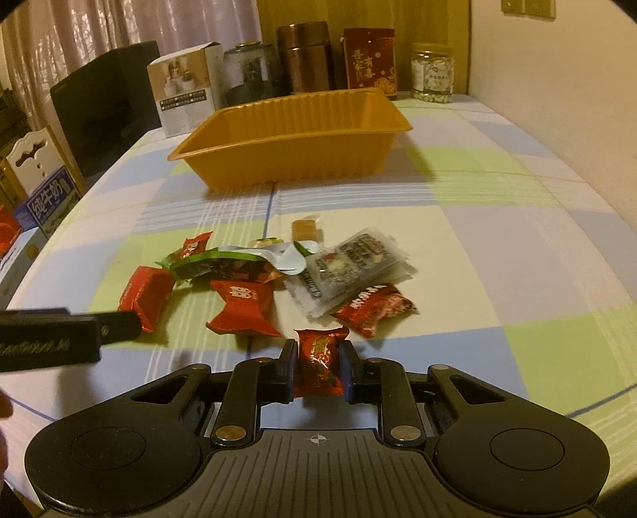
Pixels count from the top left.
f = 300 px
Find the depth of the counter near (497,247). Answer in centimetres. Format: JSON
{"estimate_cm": 22.9}
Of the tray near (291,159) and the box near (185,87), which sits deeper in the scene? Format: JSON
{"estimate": "box"}
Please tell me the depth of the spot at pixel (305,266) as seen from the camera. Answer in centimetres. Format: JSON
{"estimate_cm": 19.2}
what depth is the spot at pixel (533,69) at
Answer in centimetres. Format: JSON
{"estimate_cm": 33.8}
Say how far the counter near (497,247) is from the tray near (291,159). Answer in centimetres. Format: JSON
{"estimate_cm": 22.7}
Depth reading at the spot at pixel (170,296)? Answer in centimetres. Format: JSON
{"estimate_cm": 22.8}
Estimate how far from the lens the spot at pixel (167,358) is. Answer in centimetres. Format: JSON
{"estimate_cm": 18.7}
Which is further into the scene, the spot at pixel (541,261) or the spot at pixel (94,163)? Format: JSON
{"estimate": "spot at pixel (94,163)"}
